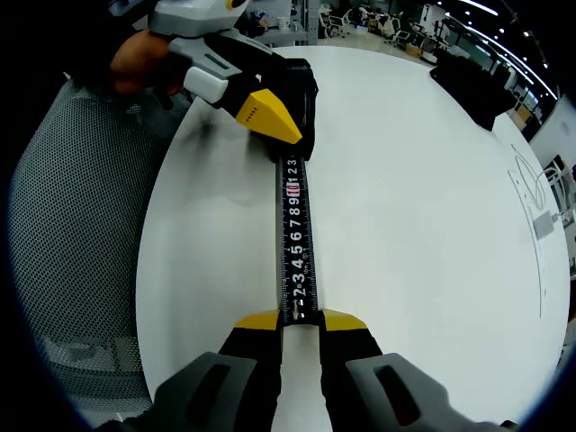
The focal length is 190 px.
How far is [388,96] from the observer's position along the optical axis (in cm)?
23.0

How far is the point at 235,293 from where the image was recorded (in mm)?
130

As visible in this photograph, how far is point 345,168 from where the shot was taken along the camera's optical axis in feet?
0.560

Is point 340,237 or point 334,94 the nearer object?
point 340,237

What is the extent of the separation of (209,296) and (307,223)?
0.094 m

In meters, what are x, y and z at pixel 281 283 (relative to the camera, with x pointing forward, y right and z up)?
(0.131, -0.010, -0.044)

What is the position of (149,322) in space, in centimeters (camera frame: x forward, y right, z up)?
(11.7, -13.2, -9.2)

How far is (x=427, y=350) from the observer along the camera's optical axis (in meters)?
0.102

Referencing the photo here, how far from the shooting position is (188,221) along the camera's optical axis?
0.155 m

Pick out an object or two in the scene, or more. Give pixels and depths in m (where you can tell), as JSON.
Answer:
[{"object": "blade", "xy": [297, 234], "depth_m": 0.133}, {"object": "grey mesh chair", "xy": [82, 225]}]

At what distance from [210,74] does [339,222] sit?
14.9cm

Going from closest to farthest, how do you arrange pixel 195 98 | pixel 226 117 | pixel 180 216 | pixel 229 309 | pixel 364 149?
1. pixel 229 309
2. pixel 180 216
3. pixel 364 149
4. pixel 226 117
5. pixel 195 98

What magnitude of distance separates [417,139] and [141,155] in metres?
0.352

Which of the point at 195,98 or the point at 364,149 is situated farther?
the point at 195,98

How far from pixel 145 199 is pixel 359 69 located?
1.389 ft

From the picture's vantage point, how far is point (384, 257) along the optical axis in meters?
0.137

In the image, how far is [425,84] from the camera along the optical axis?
10.81 inches

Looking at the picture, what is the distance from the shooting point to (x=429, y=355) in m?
0.100
